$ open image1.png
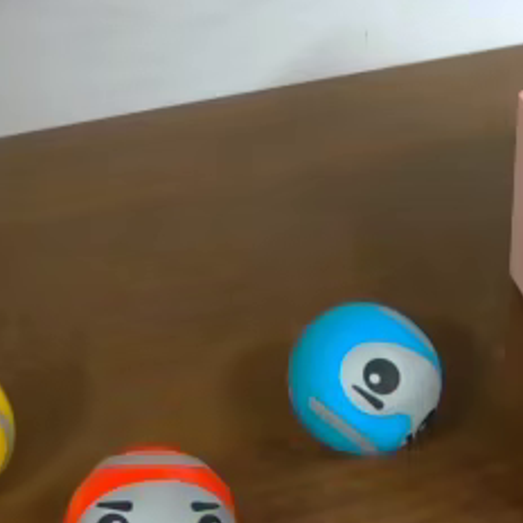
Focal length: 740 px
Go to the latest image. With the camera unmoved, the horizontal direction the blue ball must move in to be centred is left.
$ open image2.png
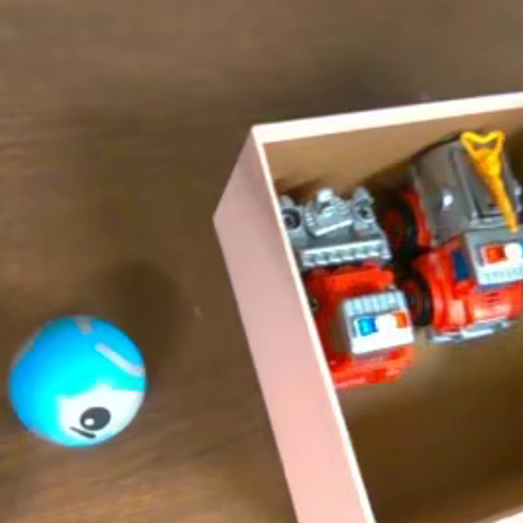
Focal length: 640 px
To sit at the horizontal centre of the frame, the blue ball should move right.
